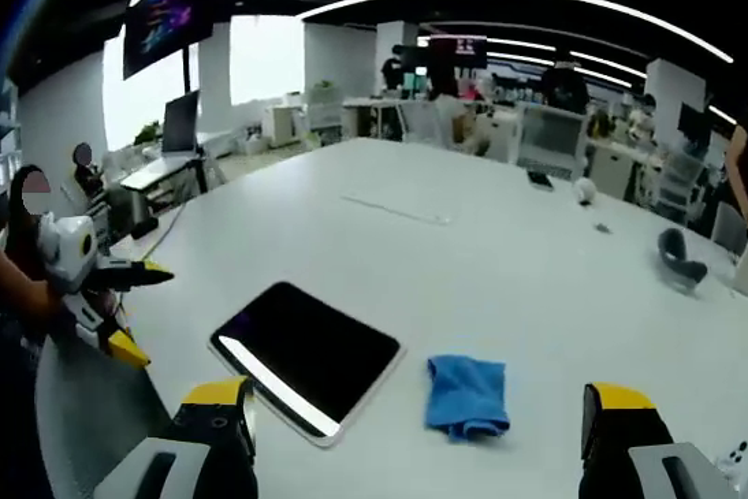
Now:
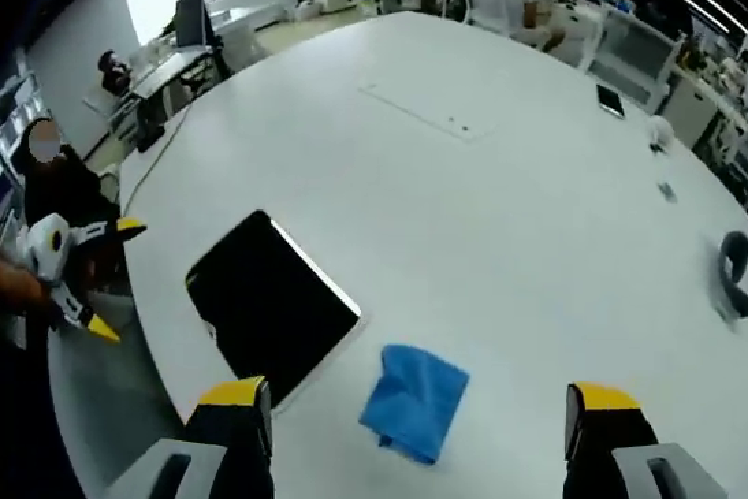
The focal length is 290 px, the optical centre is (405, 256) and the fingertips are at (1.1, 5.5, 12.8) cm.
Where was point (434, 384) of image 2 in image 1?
[483, 376]
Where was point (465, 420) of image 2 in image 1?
[514, 402]
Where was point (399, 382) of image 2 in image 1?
[452, 382]
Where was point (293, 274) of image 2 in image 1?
[330, 322]
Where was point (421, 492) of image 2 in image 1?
[502, 468]
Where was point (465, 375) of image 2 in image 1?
[502, 364]
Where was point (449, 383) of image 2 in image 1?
[492, 373]
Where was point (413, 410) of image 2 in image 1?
[473, 397]
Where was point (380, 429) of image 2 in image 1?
[449, 421]
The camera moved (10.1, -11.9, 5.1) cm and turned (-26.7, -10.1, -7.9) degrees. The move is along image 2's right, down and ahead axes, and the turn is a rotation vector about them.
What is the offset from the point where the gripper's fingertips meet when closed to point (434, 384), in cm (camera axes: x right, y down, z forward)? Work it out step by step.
In image 1: (483, 376)
Lens distortion: small
With the camera's turn undone = (483, 376) rotated by (26.7, 10.1, 7.9) degrees = (524, 250)
Shift in y = 250 - 384 = -134 px
Pixels from centre = 250 - 256 = -6 px
Depth = (focal length × move down - pixels from centre × move ahead) / shift = (290 × (-11.9) - (-6) × 5.1) / (-134) = (-3451 - (-30.6)) / (-134) = -3420.4 / (-134) = 25.5 cm
Right of the camera ≈ 2.8 cm
Down from the camera ≈ 12.2 cm
Offset = (right, down, depth) - fingertips = (2.8, 12.2, 25.5) - (1.1, 5.5, 12.8) = (1.7, 6.7, 12.7) cm
If I closed now, would that point be between the fingertips? no
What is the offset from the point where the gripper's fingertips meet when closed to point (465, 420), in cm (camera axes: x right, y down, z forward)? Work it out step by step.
In image 1: (514, 402)
Lens distortion: large, but it has little effect on this depth
With the camera's turn undone = (514, 402) rotated by (26.7, 10.1, 7.9) degrees = (548, 277)
Shift in y = 277 - 420 = -143 px
Pixels from centre = 277 - 256 = 21 px
Depth = (focal length × move down - pixels from centre × move ahead) / shift = (290 × (-11.9) - 21 × 5.1) / (-143) = (-3451 - 107.1) / (-143) = -3558.1 / (-143) = 24.9 cm
Right of the camera ≈ 5.9 cm
Down from the camera ≈ 16.2 cm
Offset = (right, down, depth) - fingertips = (5.9, 16.2, 24.9) - (1.1, 5.5, 12.8) = (4.8, 10.7, 12.1) cm
If I closed now, would that point be between the fingertips? no
